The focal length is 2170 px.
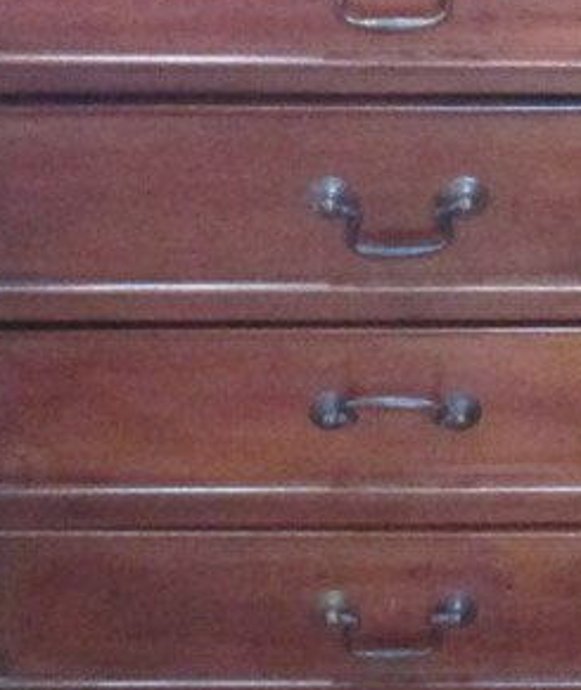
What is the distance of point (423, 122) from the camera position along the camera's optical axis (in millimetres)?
1060

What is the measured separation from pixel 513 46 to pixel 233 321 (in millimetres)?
205

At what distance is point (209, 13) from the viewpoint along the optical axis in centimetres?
104

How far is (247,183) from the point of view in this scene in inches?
42.5

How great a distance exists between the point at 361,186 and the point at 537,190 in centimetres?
9

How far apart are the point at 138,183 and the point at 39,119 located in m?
0.06

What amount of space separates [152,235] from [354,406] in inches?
5.5

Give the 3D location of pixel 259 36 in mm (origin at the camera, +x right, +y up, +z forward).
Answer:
(-15, 148, 1041)

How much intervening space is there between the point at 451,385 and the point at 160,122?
21cm

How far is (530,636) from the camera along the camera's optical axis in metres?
1.21

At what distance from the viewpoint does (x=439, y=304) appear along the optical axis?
1.11 m

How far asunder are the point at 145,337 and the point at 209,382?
42 millimetres

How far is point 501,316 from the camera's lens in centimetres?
111

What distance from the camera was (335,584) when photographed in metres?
1.19

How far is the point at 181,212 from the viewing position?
3.57 ft

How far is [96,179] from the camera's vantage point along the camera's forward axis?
108 cm

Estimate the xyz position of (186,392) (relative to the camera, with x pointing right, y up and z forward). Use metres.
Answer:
(-0.05, -0.02, 1.14)

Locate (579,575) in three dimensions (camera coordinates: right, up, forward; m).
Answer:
(0.16, -0.13, 1.19)
